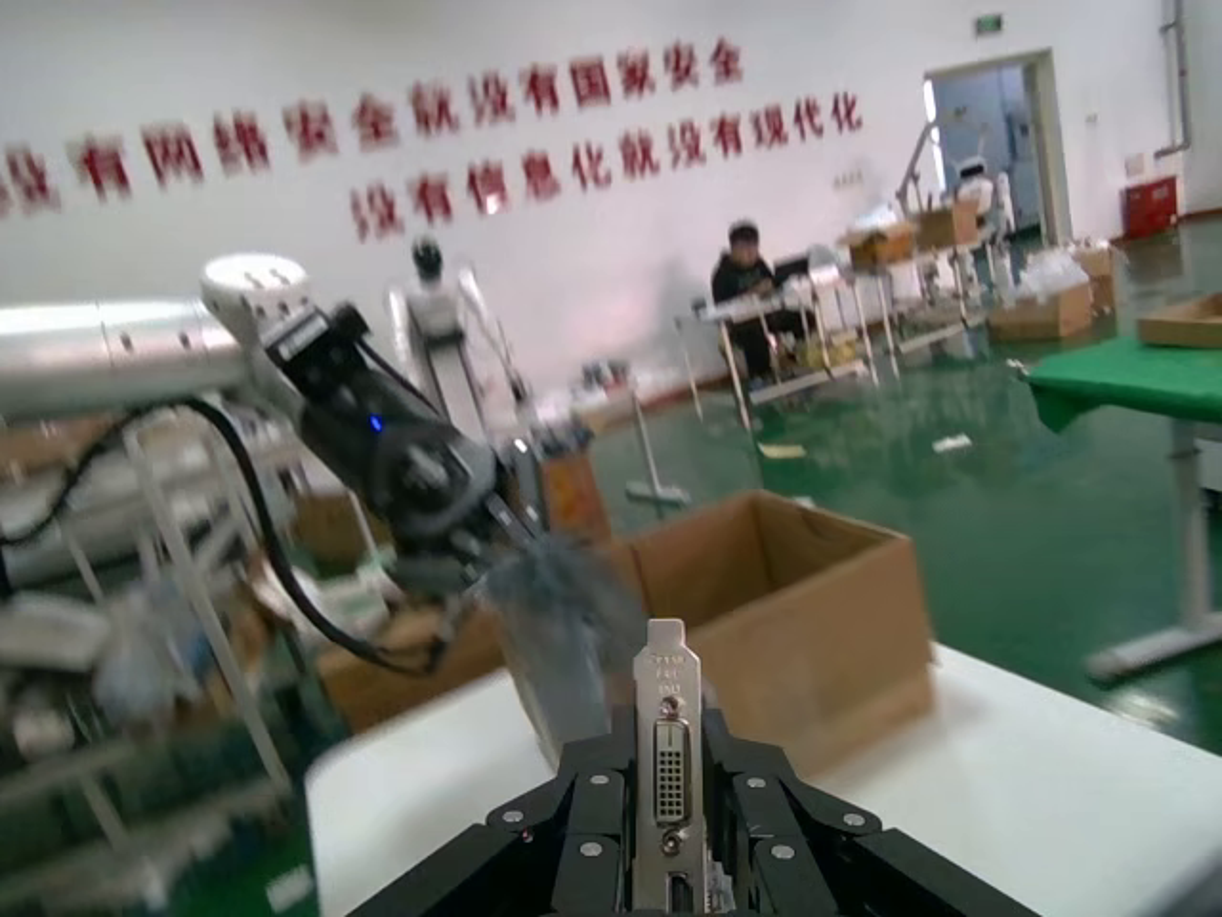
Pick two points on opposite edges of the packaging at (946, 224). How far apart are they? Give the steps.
Real size ≈ 36.1 cm
Edge pixels: (917, 227), (976, 223)
Apparent size = sqrt((976 - 917)^2 + (227 - 223)^2) = 59 px
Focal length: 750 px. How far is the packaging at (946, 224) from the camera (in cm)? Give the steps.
Depth = focal length * real size / apparent size = 750 * 36.1 / 59 = 458.9 cm
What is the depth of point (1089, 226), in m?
6.147
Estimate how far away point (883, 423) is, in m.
3.902
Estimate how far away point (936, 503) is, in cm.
277.2
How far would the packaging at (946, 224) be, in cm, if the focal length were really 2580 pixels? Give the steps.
Depth = focal length * real size / apparent size = 2580 * 36.1 / 59 = 1578.6 cm
